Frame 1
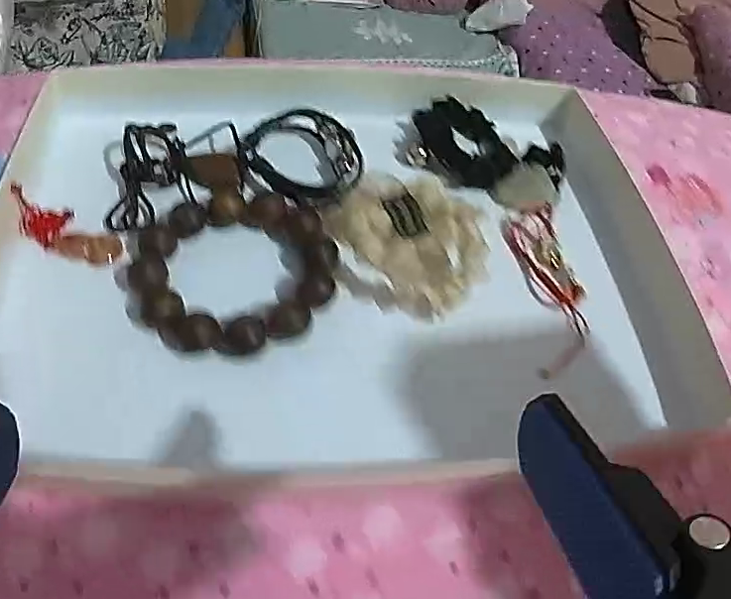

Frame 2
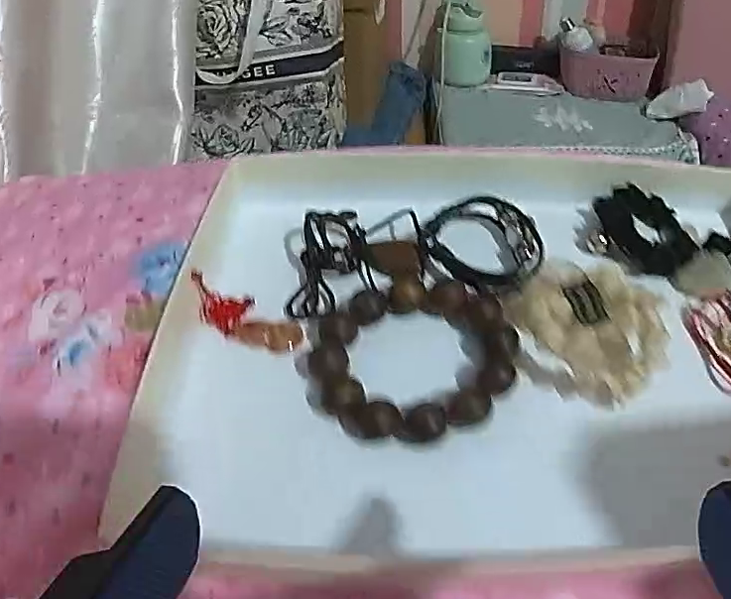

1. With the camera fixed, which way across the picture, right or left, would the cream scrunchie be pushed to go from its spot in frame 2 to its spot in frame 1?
left
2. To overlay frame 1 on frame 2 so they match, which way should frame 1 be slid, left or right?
right
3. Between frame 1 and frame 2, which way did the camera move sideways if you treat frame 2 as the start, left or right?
right
